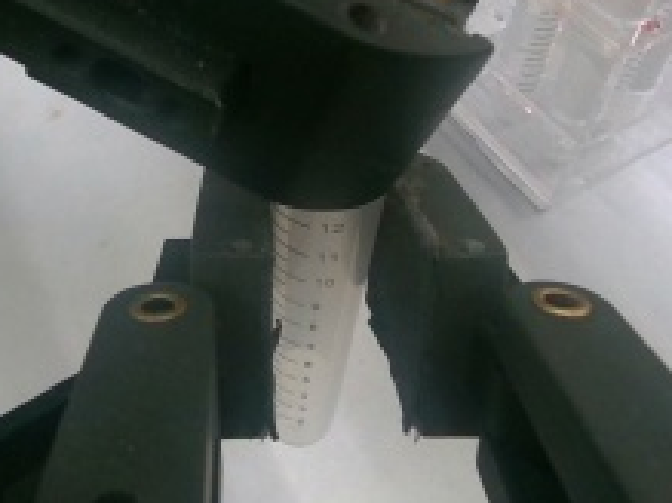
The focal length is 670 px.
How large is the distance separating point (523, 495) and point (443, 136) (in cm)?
19.7

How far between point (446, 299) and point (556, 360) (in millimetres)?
16

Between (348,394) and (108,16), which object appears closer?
(108,16)

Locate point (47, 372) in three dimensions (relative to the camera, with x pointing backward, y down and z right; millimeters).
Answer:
(-200, 37, -89)

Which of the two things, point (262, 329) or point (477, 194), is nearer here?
point (262, 329)

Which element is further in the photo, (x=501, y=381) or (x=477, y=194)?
(x=477, y=194)

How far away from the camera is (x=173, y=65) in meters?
0.06

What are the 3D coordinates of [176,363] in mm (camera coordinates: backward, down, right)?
(-63, 11, -15)

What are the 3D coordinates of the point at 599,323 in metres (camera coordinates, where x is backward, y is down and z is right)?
(-0.073, 0.007, 0.027)

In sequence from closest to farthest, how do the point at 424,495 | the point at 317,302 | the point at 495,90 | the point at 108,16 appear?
the point at 108,16 → the point at 317,302 → the point at 424,495 → the point at 495,90

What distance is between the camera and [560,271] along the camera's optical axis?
22.6cm

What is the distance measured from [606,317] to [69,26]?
62 millimetres

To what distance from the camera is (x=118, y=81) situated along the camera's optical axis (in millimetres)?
62

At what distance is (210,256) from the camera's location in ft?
0.25

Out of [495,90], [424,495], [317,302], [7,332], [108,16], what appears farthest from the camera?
[495,90]

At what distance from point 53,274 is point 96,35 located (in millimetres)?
178

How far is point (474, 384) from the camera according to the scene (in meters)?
0.08

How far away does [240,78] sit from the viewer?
62 mm

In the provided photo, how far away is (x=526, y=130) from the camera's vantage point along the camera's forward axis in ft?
0.77

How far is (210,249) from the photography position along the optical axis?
7.6 cm

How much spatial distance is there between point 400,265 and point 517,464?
0.03 metres

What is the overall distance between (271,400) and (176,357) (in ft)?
0.07

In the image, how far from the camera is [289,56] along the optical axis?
2.32 inches
